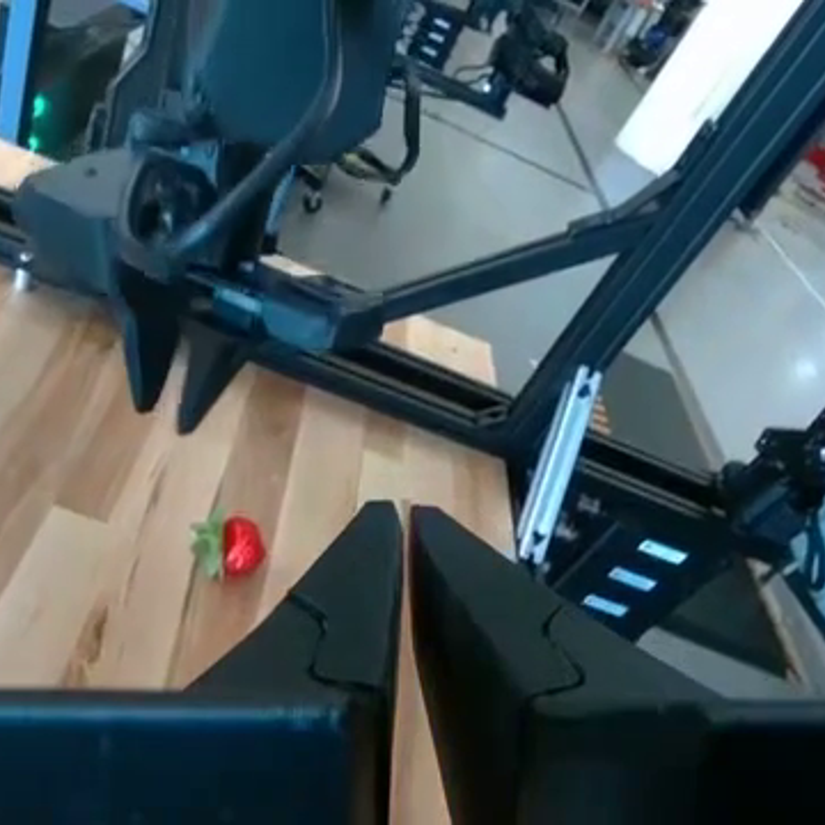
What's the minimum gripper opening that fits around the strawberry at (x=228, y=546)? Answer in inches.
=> 1.7 inches
